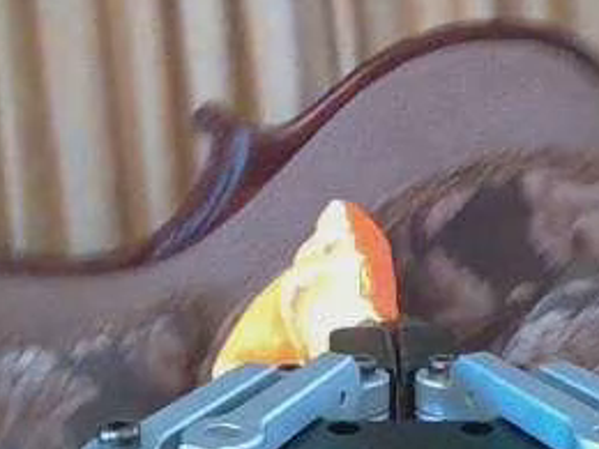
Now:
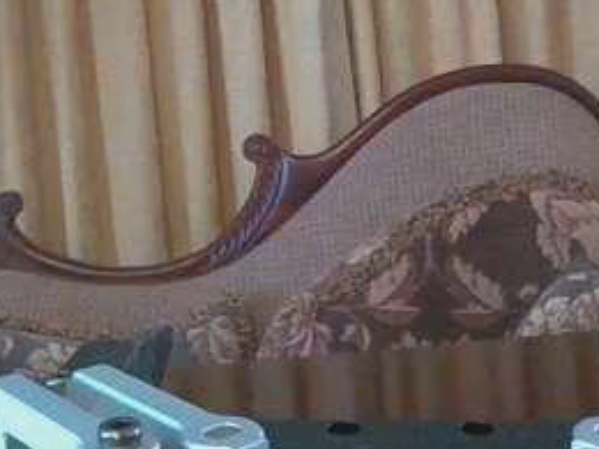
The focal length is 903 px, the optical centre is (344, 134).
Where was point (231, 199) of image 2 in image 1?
[191, 175]
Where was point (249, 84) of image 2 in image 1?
[211, 44]
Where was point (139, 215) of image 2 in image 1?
[90, 192]
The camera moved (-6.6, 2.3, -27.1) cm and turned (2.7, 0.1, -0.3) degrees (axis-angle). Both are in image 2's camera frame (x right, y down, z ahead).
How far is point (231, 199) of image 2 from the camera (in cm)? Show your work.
In image 1: (191, 175)
Lens distortion: small
Without the rotation = (191, 175) rotated by (-2.7, -0.1, 0.3) degrees = (189, 217)
Disparity in x = 189 - 231 = -42 px
Pixels from centre = 189 - 344 = -155 px
Depth = (focal length · move right - pixels from centre · move ahead) / disparity = (903 · (-6.6) - (-155) · (-27.1)) / (-42) = (-5959.8 - 4200.5) / (-42) = -10160.3 / (-42) = 241.9 cm
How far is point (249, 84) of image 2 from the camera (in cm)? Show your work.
In image 1: (211, 44)
Lens distortion: small
Without the rotation = (211, 44) rotated by (-2.7, -0.1, 0.3) degrees = (210, 86)
Disparity in x = 210 - 249 = -39 px
Pixels from centre = 210 - 344 = -134 px
Depth = (focal length · move right - pixels from centre · move ahead) / disparity = (903 · (-6.6) - (-134) · (-27.1)) / (-39) = (-5959.8 - 3631.4) / (-39) = -9591.2 / (-39) = 245.9 cm
